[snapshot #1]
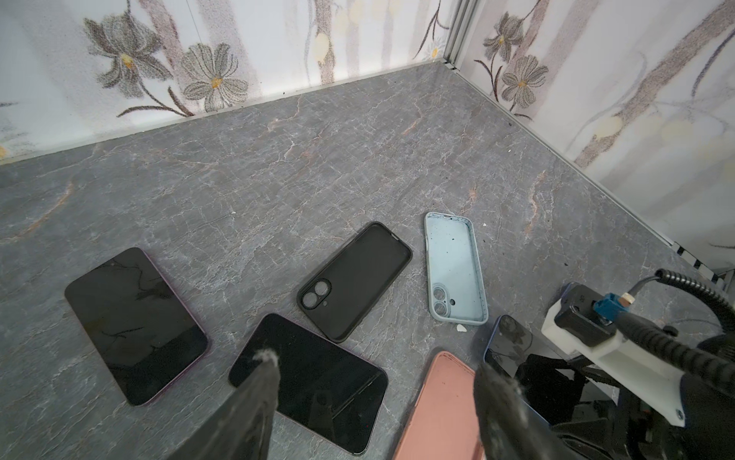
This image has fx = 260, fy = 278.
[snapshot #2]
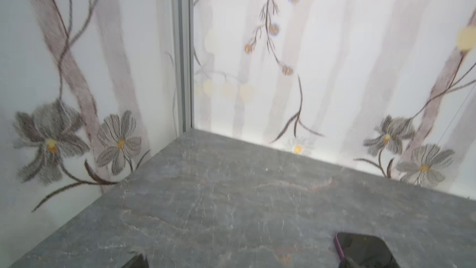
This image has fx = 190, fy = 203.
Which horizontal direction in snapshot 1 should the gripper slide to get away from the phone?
right

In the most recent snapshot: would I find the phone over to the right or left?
right

